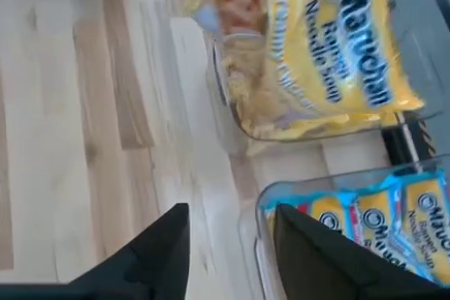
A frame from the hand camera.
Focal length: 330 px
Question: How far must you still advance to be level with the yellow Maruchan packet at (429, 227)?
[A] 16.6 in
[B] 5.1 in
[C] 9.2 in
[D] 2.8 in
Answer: C

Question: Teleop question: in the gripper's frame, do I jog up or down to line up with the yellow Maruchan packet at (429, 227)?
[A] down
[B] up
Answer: A

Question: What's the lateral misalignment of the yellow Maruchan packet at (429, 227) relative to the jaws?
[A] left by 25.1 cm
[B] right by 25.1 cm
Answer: B

